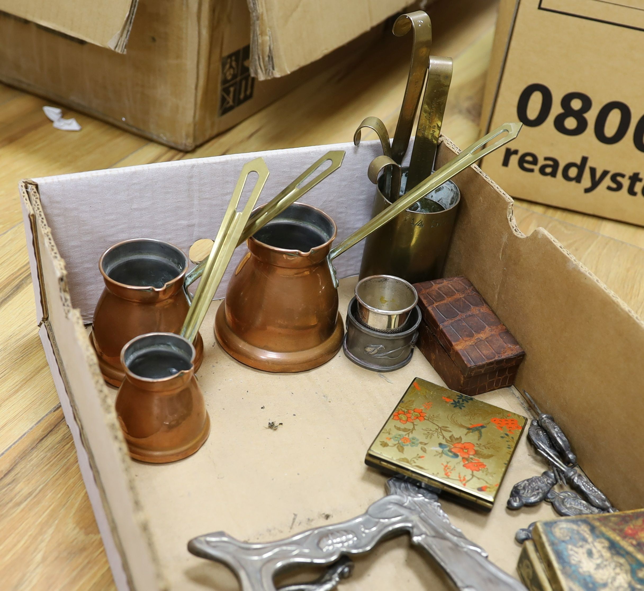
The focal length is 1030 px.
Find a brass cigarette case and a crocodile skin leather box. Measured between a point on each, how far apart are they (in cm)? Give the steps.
Brass cigarette case: at (448, 442), depth ≈ 61.8 cm
Crocodile skin leather box: at (465, 338), depth ≈ 66.8 cm
Difference in the image plane ≈ 6.3 cm
Depth difference = 66.8 - 61.8 = 5.0 cm
Distance = √(difference in the image plane² + depth difference²) = √(6.3² + 5.0²) = 8.0 cm
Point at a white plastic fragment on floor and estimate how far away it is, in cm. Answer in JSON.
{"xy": [60, 120], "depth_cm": 87.2}
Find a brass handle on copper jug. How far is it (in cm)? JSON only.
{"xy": [429, 186], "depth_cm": 65.6}
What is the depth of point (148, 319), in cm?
62.1
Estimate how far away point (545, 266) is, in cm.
64.8
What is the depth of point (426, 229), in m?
0.692
